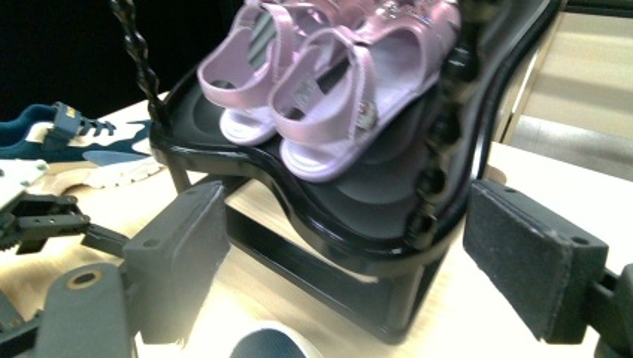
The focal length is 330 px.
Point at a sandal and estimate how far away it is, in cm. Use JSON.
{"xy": [339, 112], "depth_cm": 18.2}
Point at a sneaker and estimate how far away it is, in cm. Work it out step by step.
Location: (96, 152)
Opposite edges: (77, 111), (82, 184)
Size in pixels = √((82 - 77)² + (184 - 111)²) = 73 px
Physical size ≈ 8.6 cm
Distance from the camera = focal length · physical size / size in pixels = 330 · 8.6 / 73 = 38.9 cm
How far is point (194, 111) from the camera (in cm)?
30.2
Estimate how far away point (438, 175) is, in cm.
15.1
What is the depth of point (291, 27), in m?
0.214
